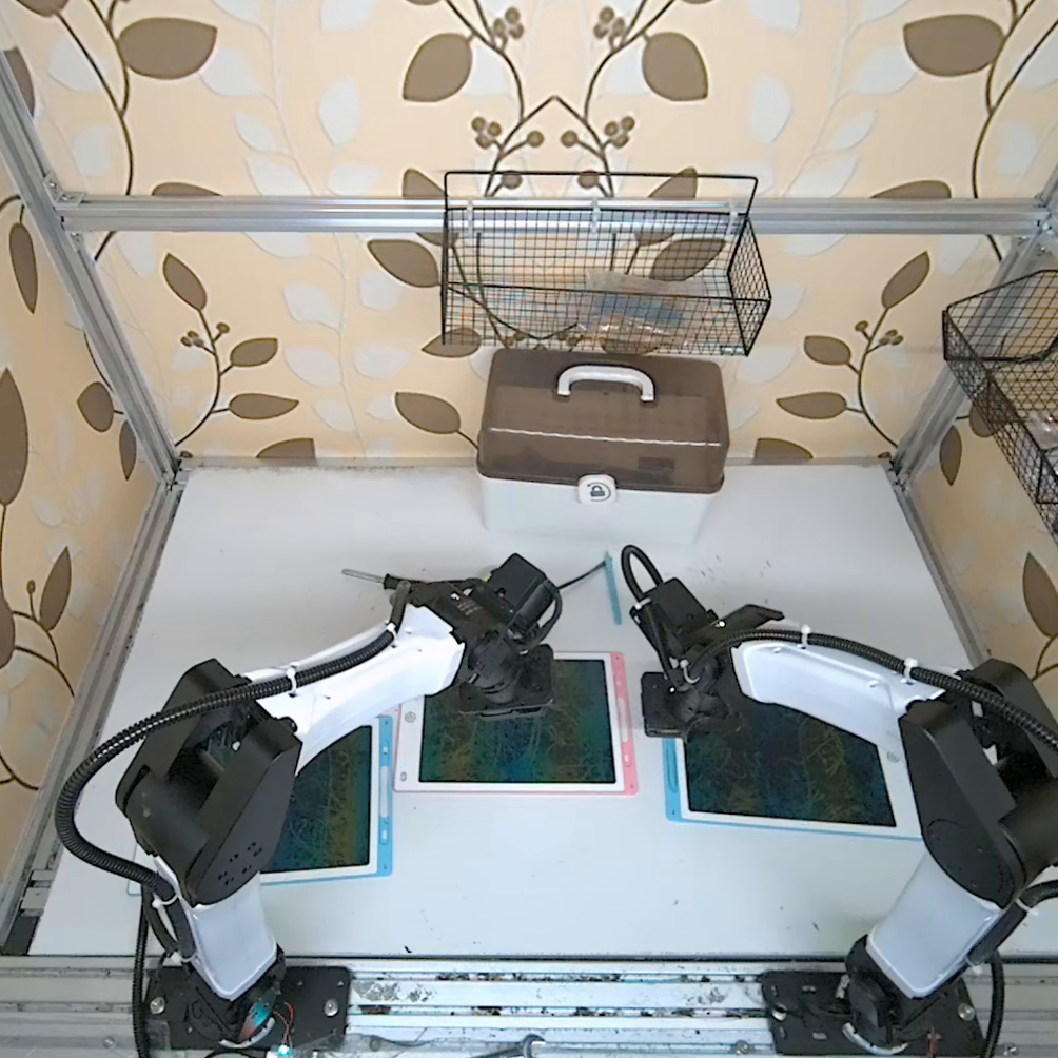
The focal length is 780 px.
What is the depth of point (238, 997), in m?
0.636
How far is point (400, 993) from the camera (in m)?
0.772
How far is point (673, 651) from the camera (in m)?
0.748
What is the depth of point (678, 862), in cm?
85.5
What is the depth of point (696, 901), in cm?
82.8
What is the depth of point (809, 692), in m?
0.601
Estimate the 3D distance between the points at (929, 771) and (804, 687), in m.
0.126
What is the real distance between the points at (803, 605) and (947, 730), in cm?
60.4
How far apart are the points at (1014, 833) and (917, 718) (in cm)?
8.2
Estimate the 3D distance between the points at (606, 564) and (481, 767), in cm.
34.7
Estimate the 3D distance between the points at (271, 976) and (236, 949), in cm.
8.0
